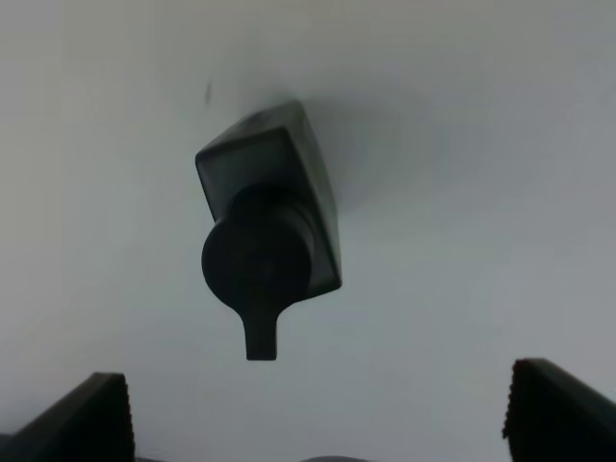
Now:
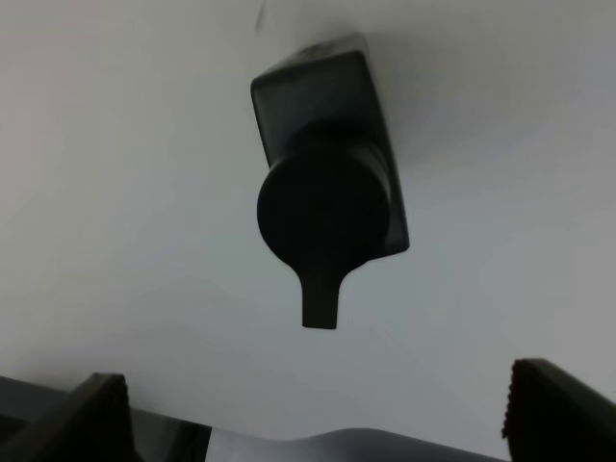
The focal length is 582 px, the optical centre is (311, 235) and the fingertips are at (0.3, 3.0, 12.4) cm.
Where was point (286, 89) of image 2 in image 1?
[225, 160]
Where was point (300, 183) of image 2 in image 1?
[235, 241]
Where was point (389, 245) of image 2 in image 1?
[314, 288]
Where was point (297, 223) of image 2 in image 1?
[236, 274]
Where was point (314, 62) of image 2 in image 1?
[247, 137]
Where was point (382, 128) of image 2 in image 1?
[308, 188]
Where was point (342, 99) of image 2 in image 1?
[272, 167]
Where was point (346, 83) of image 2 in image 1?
[274, 153]
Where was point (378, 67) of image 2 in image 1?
[317, 127]
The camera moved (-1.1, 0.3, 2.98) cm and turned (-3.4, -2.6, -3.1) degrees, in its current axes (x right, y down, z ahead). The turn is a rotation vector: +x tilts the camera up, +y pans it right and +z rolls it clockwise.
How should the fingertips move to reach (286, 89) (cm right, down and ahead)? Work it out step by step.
In image 1: (225, 160)
Lens distortion: small
Corrected for the turn = (225, 160) rotated by (3.4, 2.6, 3.1) degrees = (256, 121)
Parallax in y = 121 - 89 = 32 px
Pixels from centre = 121 - 235 = -114 px
Depth = (focal length * move down - pixels from centre * move ahead) / parallax = (582 * 0.3 - (-114) * 2.98) / 32 = (174.6 - (-339.72)) / 32 = 514.32 / 32 = 16.1 cm
Right of the camera = (x - centre x) * depth / focal length = (286 - 311) * 16.1 / 582 = -0.7 cm
Down from the camera = (y - centre y) * depth / focal length = (89 - 235) * 16.1 / 582 = -4.0 cm
Offset = (right, down, depth) - fingertips = (-0.7, -4.0, 16.1) - (0.3, 3.0, 12.4) = (-1.0, -7.0, 3.7) cm
Between the fingers? no
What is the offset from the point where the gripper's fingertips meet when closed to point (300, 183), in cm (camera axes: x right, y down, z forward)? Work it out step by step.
In image 1: (235, 241)
Lens distortion: small
Corrected for the turn = (235, 241) rotated by (3.4, 2.6, 3.1) degrees = (262, 203)
Parallax in x = 262 - 300 = -38 px
Pixels from centre = 262 - 311 = -49 px
Depth = (focal length * move right - pixels from centre * move ahead) / parallax = (582 * (-1.1) - (-49) * 2.98) / (-38) = (-640.2 - (-146.02)) / (-38) = -494.18 / (-38) = 13.0 cm
Right of the camera = (x - centre x) * depth / focal length = (300 - 311) * 13.0 / 582 = -0.2 cm
Down from the camera = (y - centre y) * depth / focal length = (183 - 235) * 13.0 / 582 = -1.2 cm
Offset = (right, down, depth) - fingertips = (-0.2, -1.2, 13.0) - (0.3, 3.0, 12.4) = (-0.5, -4.2, 0.6) cm
Between the fingers? no
